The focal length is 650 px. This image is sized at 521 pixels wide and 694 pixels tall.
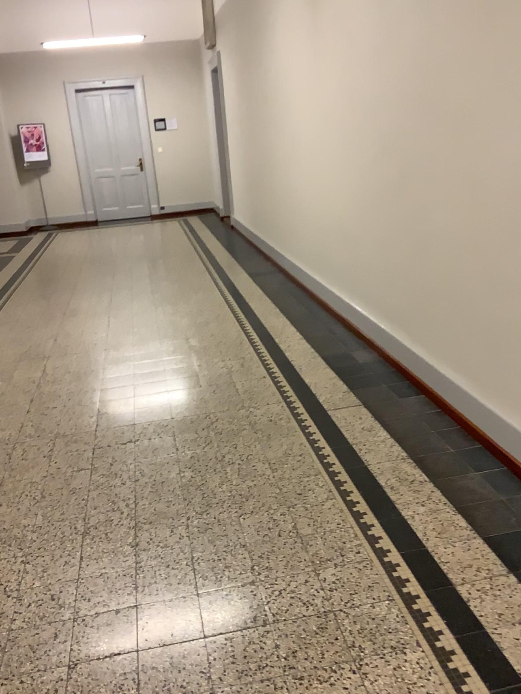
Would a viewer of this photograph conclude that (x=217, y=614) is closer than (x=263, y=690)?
No

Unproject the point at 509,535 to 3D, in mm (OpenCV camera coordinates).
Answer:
(875, 663, 2298)

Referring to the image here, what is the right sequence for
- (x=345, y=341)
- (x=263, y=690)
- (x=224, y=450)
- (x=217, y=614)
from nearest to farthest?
(x=263, y=690), (x=217, y=614), (x=224, y=450), (x=345, y=341)

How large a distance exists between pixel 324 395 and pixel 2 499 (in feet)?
5.61

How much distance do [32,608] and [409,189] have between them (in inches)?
103

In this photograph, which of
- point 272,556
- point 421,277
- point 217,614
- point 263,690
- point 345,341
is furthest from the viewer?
point 345,341

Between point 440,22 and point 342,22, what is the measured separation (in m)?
1.46

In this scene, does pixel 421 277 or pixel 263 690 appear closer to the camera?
pixel 263 690

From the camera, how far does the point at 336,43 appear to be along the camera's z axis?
4.30 metres

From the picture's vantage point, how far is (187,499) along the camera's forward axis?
8.86 ft

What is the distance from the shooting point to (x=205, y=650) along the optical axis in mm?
1902

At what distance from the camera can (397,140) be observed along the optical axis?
3.49 meters

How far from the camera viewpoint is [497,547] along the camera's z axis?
225 cm

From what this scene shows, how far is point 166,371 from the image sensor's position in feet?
13.6

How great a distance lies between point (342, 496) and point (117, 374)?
2012 mm

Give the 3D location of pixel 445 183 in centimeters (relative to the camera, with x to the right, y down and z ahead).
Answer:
(86, -76, 300)

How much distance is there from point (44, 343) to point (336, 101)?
2.75 meters

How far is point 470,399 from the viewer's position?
307 centimetres

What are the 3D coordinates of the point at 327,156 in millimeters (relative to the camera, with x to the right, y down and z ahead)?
(489, -1400, 4734)

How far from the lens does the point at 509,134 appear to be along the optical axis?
96.4 inches

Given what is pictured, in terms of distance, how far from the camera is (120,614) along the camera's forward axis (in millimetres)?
2072

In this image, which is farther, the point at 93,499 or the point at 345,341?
the point at 345,341

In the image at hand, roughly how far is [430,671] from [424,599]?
0.29 meters
